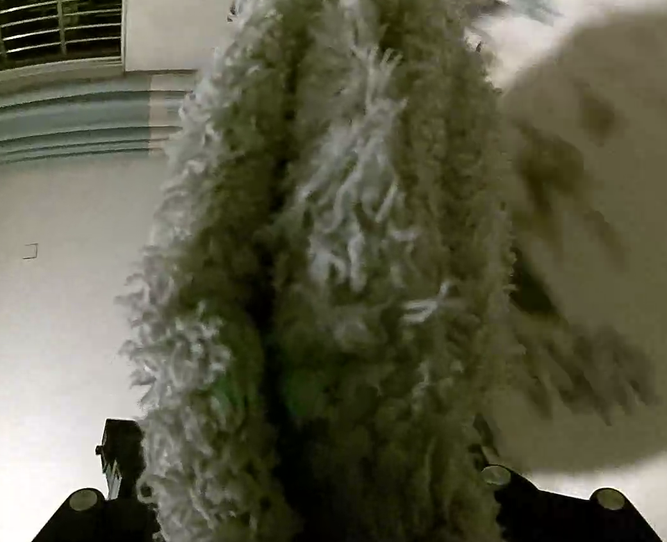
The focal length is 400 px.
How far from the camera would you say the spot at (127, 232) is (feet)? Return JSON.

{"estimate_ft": 7.4}

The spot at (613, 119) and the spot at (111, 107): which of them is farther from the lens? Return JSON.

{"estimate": "spot at (111, 107)"}

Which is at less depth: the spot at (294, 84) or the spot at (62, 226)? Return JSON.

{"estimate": "spot at (294, 84)"}

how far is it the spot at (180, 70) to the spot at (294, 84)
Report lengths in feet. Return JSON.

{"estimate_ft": 7.9}

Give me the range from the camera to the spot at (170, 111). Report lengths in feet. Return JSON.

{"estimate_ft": 6.5}

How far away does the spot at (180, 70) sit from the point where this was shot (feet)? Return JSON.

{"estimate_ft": 6.5}

